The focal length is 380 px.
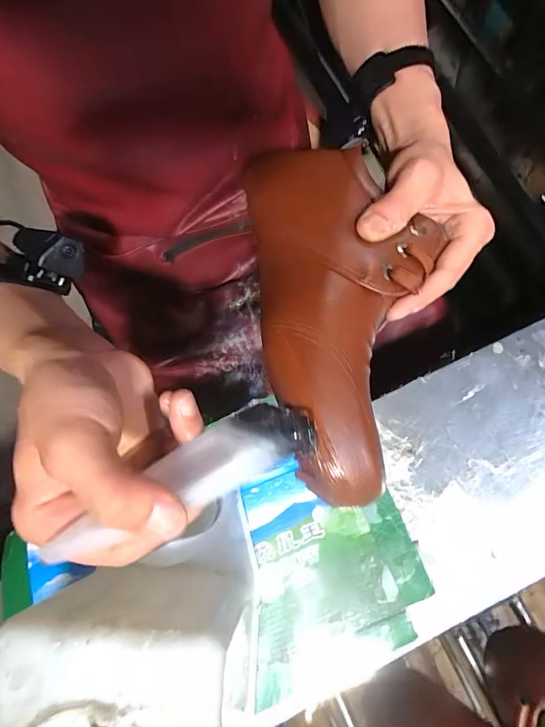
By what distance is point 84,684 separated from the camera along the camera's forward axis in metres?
0.198

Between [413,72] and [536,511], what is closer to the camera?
[413,72]

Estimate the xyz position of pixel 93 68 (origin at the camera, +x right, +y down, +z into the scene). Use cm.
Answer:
(-11.2, -18.4, 23.9)

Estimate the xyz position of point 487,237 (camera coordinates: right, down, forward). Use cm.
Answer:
(15.9, -9.3, 28.2)

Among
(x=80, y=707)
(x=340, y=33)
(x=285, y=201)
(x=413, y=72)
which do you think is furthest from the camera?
(x=340, y=33)

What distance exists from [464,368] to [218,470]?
0.321m

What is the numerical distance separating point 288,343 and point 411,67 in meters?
0.281

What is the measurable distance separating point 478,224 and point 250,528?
0.320m

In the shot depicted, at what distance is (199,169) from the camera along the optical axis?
34.0cm

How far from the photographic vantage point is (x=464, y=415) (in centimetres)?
39.6

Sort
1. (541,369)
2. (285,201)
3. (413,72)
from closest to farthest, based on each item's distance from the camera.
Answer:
(285,201) → (413,72) → (541,369)

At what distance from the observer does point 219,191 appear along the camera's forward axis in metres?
0.368

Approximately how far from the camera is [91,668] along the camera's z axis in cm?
20.0

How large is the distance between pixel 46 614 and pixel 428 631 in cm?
30.7

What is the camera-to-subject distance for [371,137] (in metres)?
0.364

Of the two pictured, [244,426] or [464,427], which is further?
[464,427]

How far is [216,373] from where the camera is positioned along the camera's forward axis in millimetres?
528

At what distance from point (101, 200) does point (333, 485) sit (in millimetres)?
354

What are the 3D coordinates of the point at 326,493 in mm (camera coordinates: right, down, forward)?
(30, 72, 212)

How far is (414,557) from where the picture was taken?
13.86 inches

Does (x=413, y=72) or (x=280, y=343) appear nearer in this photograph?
(x=280, y=343)

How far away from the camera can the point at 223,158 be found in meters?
0.337

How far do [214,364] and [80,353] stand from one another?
1.012 ft
